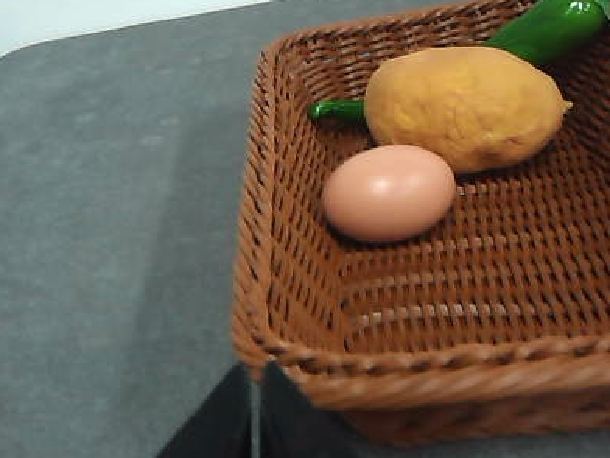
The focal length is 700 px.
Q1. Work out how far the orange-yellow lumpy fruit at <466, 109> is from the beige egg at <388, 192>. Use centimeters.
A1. 5.9 centimeters

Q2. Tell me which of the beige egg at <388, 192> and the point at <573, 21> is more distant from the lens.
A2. the point at <573, 21>

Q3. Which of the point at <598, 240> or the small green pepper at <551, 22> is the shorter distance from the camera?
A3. the point at <598, 240>

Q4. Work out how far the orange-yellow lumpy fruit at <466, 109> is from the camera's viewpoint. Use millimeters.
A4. 328 millimeters

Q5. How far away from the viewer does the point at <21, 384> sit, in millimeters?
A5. 302 millimeters

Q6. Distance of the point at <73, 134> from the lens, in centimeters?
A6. 50.9 centimeters

